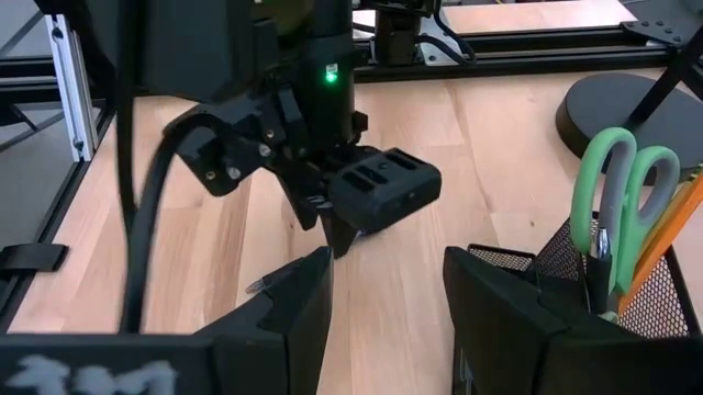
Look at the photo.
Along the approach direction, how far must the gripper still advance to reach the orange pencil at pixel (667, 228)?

8.9 cm

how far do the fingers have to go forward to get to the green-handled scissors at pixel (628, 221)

8.8 cm

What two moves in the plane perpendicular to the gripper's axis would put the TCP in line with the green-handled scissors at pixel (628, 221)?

right by 14.7 cm and down by 2.7 cm

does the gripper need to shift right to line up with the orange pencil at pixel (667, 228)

yes

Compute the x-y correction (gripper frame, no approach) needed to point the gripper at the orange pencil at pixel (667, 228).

right by 17.1 cm and down by 3.2 cm

